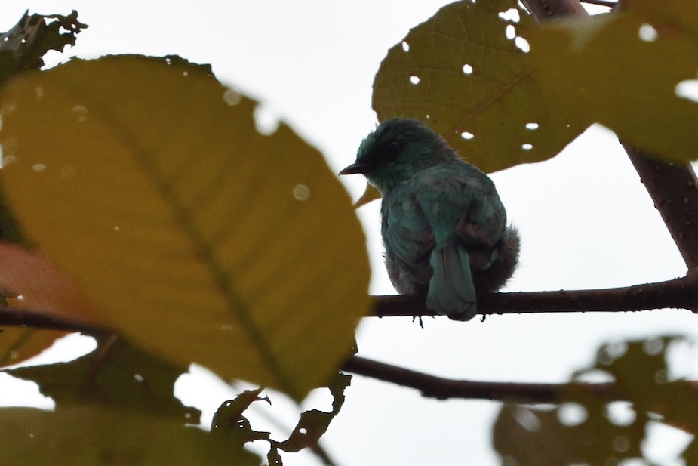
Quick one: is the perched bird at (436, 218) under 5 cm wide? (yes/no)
no
